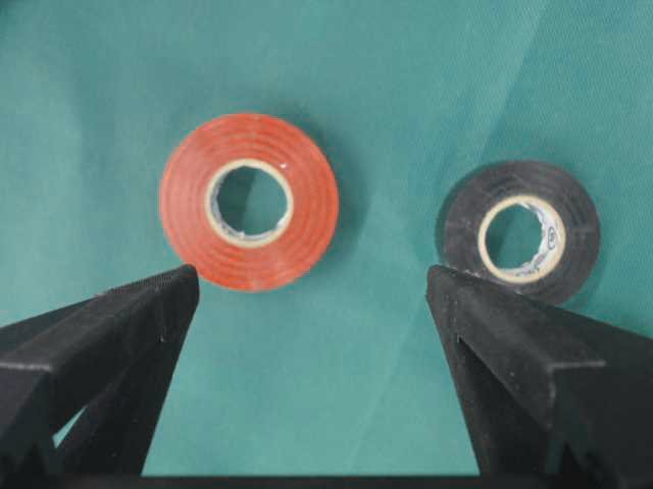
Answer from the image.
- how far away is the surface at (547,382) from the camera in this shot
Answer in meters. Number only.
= 0.087
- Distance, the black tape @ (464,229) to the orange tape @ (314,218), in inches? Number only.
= 2.4
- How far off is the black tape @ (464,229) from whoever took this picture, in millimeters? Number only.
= 272
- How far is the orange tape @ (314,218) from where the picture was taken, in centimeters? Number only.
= 27.0
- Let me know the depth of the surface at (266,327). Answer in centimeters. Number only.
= 29.5
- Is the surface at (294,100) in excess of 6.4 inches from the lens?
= yep
